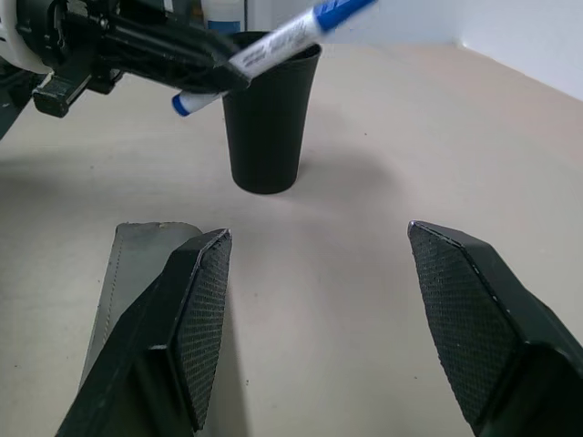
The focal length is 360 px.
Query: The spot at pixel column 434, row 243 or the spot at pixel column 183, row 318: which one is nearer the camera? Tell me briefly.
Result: the spot at pixel column 183, row 318
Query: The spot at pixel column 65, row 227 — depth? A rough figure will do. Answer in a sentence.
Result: I'd estimate 27 cm.
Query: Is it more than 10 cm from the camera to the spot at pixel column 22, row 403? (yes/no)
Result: yes
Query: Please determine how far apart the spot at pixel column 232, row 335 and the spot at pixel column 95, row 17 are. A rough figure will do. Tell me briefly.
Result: Best guess: 18 cm.
